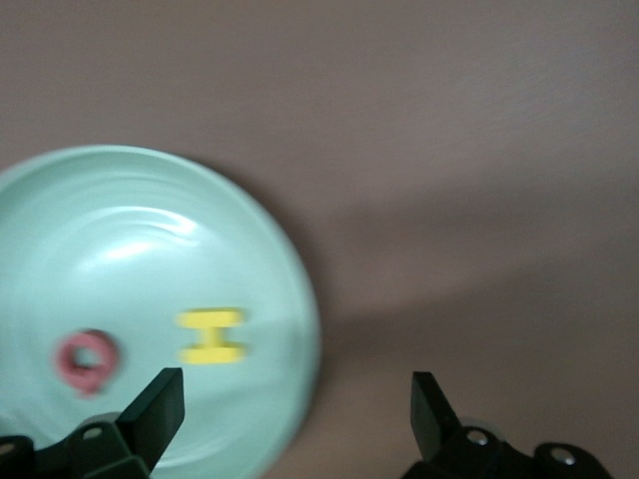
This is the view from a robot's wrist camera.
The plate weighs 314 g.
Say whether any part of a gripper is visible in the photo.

Yes, it is.

I'd like the distance from the camera to the point at x=183, y=273. (in cm)

21.9

Depth to the point at x=90, y=285, please. (in cm)

21.9

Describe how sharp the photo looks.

The photo is rather blurry and soft, especially around the objects.

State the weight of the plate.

314 g

12 cm — is the red letter at x=89, y=361 closer than that to the camera? True or false?

False

Checking: how far is the point at x=197, y=444 from my camera right now in cm?

22.3

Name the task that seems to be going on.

Picking or placing toy letters on a plate

